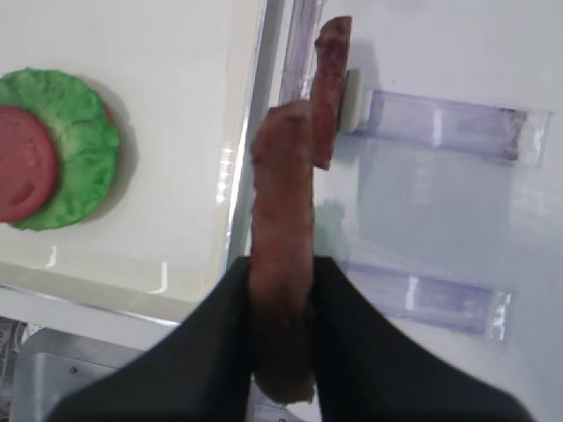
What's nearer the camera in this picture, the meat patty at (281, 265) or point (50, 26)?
the meat patty at (281, 265)
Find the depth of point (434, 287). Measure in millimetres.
304mm
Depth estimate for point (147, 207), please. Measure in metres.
0.324m
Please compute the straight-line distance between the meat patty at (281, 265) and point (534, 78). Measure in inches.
10.8in
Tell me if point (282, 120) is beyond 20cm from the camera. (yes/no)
no
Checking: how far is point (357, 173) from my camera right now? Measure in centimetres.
30.5cm
